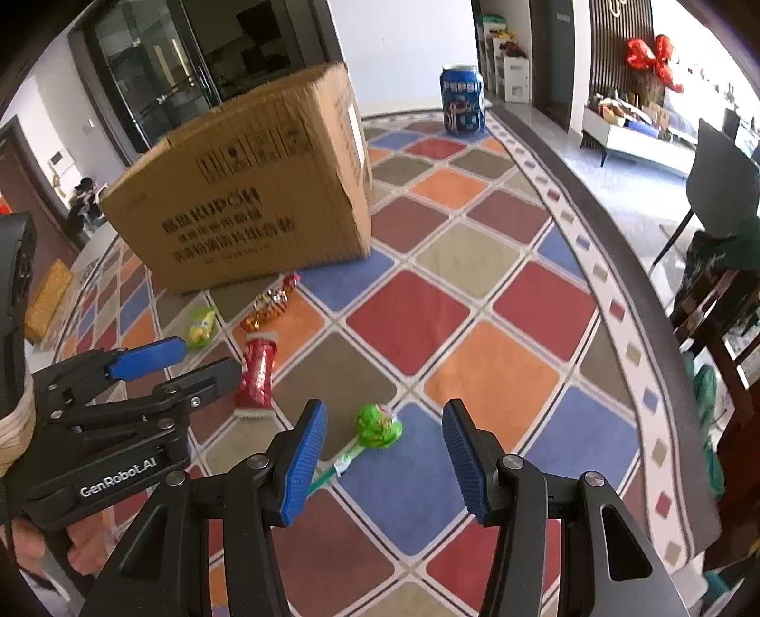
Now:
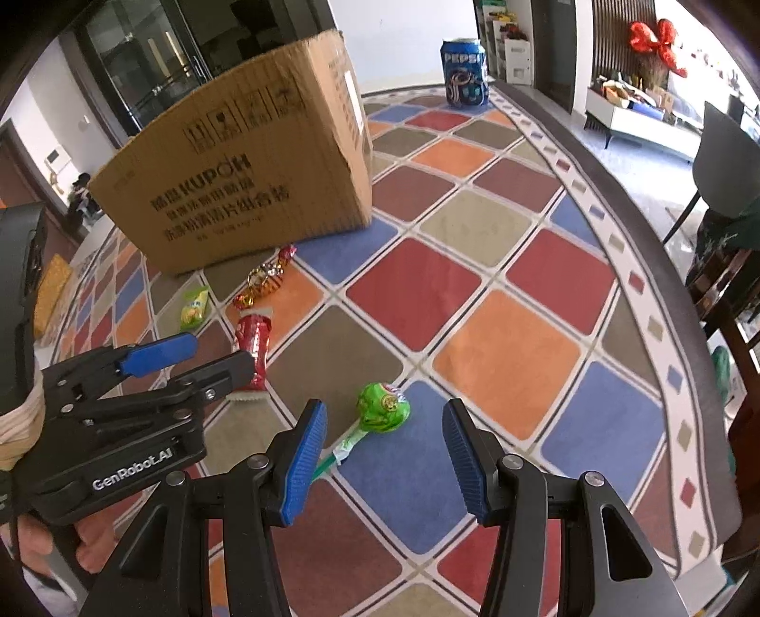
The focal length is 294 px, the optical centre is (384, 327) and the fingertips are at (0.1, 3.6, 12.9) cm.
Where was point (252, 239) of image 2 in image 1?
[258, 265]
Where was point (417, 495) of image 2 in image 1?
[408, 504]
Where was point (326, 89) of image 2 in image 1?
[331, 129]
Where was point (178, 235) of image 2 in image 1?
[187, 257]
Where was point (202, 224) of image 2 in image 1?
[210, 249]
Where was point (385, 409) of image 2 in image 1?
[380, 428]
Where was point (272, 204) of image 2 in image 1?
[278, 234]
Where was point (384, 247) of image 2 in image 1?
[382, 277]
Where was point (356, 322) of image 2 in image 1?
[354, 348]
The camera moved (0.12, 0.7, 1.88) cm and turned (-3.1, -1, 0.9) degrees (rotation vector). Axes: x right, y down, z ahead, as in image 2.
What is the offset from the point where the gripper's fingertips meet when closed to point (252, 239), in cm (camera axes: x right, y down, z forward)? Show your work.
In image 1: (258, 265)
Lens distortion: too large to triangulate
Depth ≈ 22.0 cm
Right of the camera ≈ -11.0 cm
Down from the camera ≈ -7.3 cm
From the fingertips = (right, down, depth) − fingertips = (-11.0, -7.3, 22.0) − (0.1, 3.6, 12.9) = (-11.1, -10.9, 9.1) cm
Between the fingers? no
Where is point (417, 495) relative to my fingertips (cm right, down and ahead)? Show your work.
In image 1: (408, 504)
Lens distortion: too large to triangulate
Depth ≈ 12.7 cm
Right of the camera ≈ 1.6 cm
Down from the camera ≈ 8.3 cm
From the fingertips = (right, down, depth) − fingertips = (1.6, 8.3, 12.7) − (0.1, 3.6, 12.9) = (1.5, 4.7, -0.2) cm
Between the fingers? no
